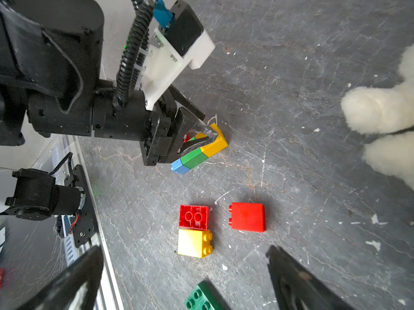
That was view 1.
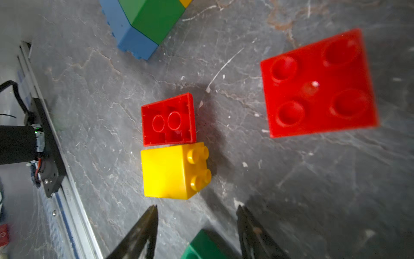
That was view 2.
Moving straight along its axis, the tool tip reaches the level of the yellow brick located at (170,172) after 0.01 metres.
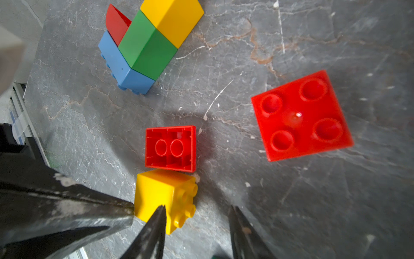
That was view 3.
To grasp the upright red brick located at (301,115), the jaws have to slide right.
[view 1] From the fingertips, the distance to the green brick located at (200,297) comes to 0.19 metres.
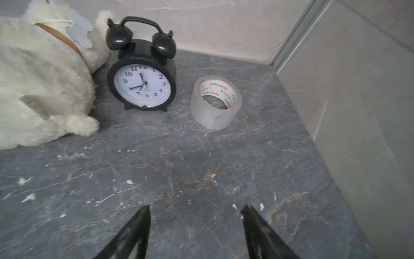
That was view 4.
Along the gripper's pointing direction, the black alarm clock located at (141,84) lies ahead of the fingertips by 0.18 metres.
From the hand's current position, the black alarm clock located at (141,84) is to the left.
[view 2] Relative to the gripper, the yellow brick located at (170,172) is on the left.
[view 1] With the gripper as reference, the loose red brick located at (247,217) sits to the right.
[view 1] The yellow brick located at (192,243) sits 0.16 metres from the gripper's fingertips.
